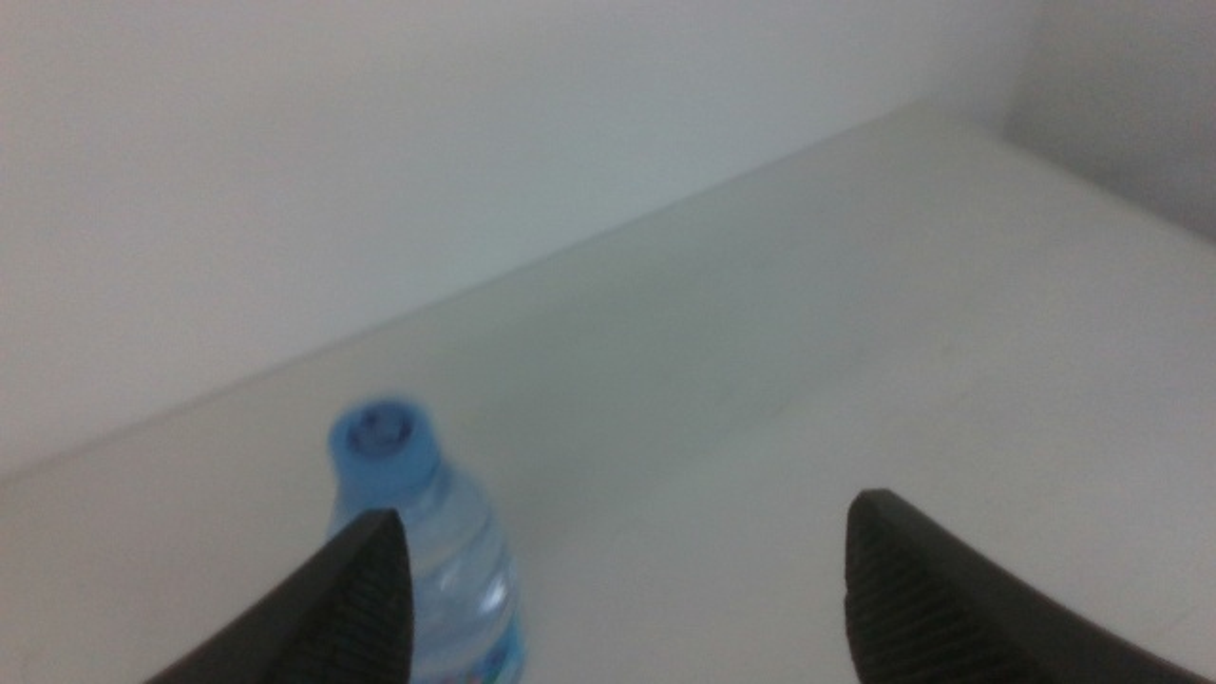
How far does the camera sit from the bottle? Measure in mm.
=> 261 millimetres
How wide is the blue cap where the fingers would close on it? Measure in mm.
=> 29 millimetres
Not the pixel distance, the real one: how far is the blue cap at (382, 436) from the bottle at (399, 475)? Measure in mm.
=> 15 millimetres
